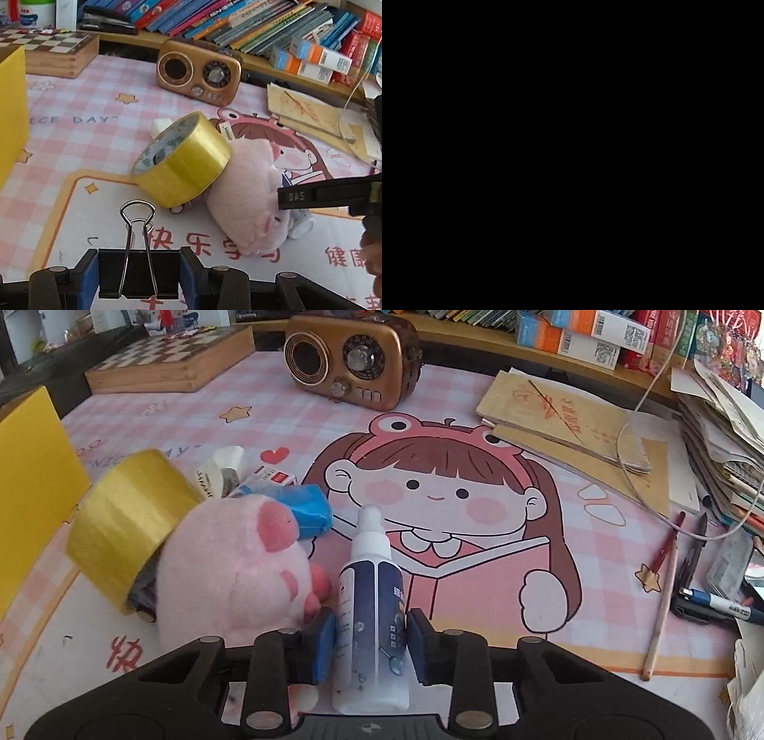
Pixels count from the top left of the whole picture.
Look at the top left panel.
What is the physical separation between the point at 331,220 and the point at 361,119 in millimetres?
375

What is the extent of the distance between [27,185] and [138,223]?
121mm

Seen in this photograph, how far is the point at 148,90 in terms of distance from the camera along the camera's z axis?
509mm

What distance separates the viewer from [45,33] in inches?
21.07

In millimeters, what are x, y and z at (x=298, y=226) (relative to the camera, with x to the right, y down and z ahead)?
(108, 68, 289)

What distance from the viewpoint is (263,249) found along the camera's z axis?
26.3cm

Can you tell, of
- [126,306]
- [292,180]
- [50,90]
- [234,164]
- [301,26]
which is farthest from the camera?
[301,26]

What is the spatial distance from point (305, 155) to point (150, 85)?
0.920ft

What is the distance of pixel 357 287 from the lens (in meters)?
0.275

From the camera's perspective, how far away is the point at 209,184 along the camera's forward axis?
0.856 ft

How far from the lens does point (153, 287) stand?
12.7cm

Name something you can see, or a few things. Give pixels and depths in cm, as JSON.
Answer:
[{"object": "brown retro radio", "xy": [199, 76], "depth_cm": 49.0}, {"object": "gold tape roll", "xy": [182, 160], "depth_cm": 25.0}]

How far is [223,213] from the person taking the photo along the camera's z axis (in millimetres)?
274

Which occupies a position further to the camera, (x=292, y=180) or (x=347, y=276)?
(x=292, y=180)

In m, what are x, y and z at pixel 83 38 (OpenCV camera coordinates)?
(-0.201, -0.232, 0.547)

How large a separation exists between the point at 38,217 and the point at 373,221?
28.7 cm

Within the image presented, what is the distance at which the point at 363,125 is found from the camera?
1.964 ft

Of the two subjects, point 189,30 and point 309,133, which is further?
point 189,30
